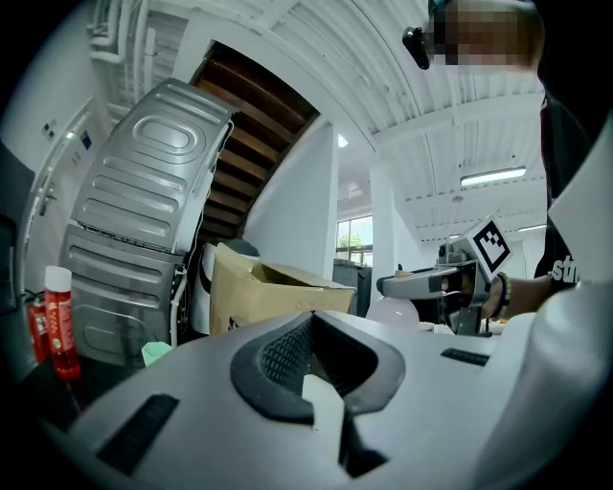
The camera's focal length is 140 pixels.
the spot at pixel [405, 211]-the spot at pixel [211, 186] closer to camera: spot at pixel [211, 186]
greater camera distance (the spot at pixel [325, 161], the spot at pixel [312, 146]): spot at pixel [312, 146]
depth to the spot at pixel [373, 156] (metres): 1.63
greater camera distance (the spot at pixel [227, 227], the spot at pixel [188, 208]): spot at pixel [227, 227]
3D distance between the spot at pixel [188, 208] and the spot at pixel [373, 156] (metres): 2.02
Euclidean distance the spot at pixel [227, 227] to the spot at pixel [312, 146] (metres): 1.74
